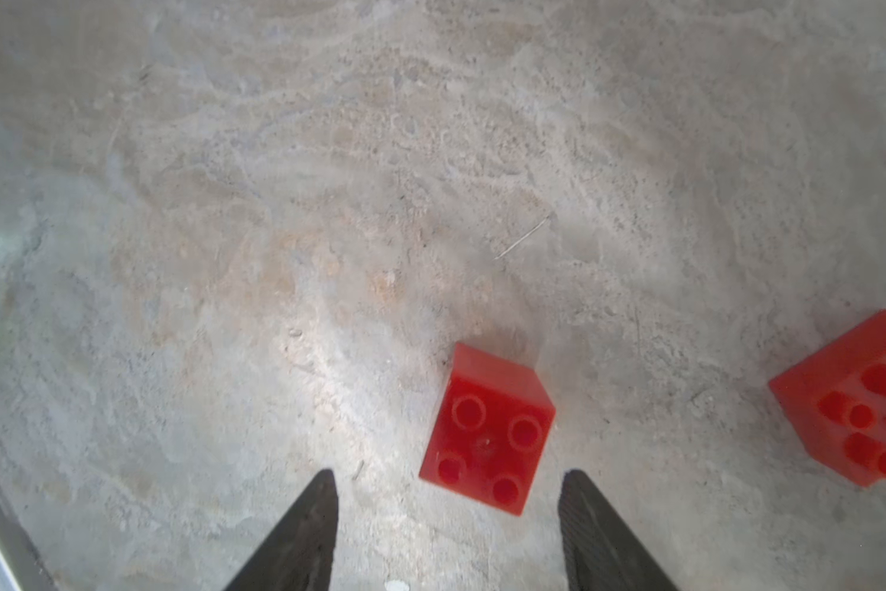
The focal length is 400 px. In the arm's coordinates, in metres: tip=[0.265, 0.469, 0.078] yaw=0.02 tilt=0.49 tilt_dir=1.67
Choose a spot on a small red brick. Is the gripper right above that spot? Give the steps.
Small red brick: pixel (485, 428)
Spot straight below the gripper: (456, 445)
Gap right in the image ≈ 0.008 m
Gap up in the image ≈ 0.005 m
Image right, in the arm's axes = (cos(yaw), sin(yaw)) = (cos(0.02), sin(0.02)) = (1.000, 0.020)
Image up, in the arm's axes = (-sin(yaw), cos(yaw)) = (-0.020, 1.000)
Move = gap right × image right + gap up × image up = 0.008 × (1.000, 0.020) + 0.005 × (-0.020, 1.000) = (0.008, 0.005) m
New position = tip + move = (0.265, 0.469) + (0.008, 0.005) = (0.273, 0.474) m
Distance to move = √(0.008² + 0.005²) = 0.009 m
Lined up (within 0.02 m)? 0.009 < 0.02, so yes
